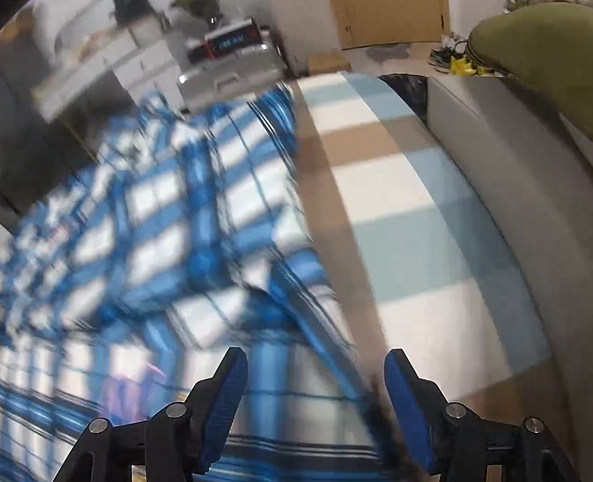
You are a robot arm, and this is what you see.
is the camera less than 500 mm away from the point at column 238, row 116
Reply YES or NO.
YES
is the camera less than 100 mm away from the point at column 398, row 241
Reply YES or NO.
NO
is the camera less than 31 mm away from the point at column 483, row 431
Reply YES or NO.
NO
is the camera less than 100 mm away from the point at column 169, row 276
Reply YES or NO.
NO
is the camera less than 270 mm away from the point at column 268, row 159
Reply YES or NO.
YES
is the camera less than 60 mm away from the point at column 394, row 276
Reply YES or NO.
NO
